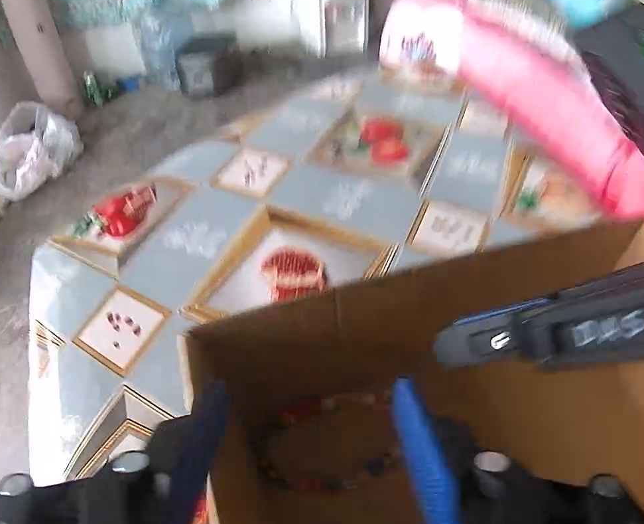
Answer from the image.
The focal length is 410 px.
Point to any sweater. not visible
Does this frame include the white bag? yep
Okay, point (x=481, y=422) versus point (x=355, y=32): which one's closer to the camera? point (x=481, y=422)
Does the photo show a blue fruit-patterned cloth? yep
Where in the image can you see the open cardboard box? (x=542, y=262)
